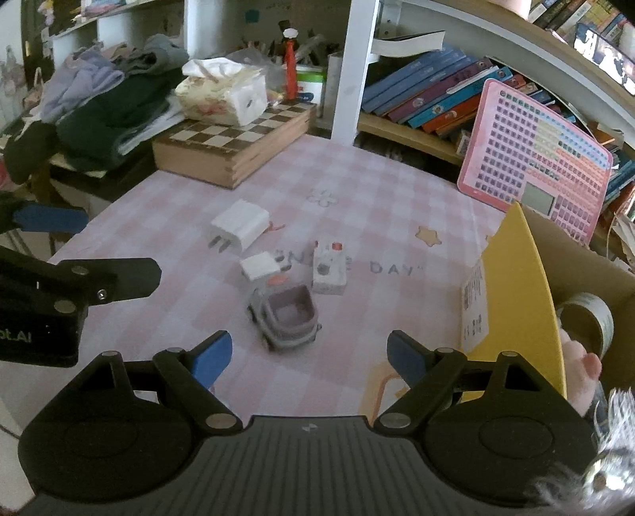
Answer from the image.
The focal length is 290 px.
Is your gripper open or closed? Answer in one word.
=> Open
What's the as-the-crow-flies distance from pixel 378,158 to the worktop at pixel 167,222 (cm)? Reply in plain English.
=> The distance is about 35.4 cm.
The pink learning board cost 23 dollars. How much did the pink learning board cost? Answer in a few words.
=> 23 dollars
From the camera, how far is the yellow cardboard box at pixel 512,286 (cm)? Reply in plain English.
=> Depth: 18.0 cm.
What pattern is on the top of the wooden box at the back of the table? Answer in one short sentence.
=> It has a checkerboard pattern of light and dark squares.
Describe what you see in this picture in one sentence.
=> A black gripper with blue pads reaches over a pink-and-white checked tabletop holding white plugs, a small grey object, a yellow box and a pink learning board, with books and folded clothes on the shelves behind.
